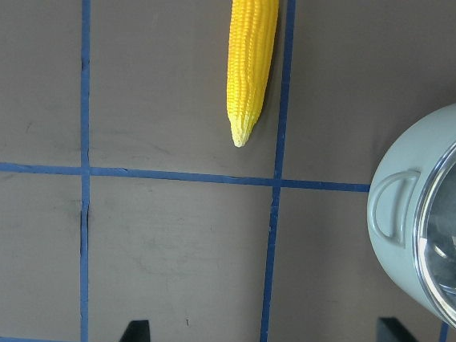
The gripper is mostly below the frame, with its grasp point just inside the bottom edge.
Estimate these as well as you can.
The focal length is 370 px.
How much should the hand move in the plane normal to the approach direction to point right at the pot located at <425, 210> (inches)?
right by 6.4 / up by 0.9
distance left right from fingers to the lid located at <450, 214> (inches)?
right by 9.4
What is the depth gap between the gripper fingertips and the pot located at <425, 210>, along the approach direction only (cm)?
17.5
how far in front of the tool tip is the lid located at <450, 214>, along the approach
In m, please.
0.263
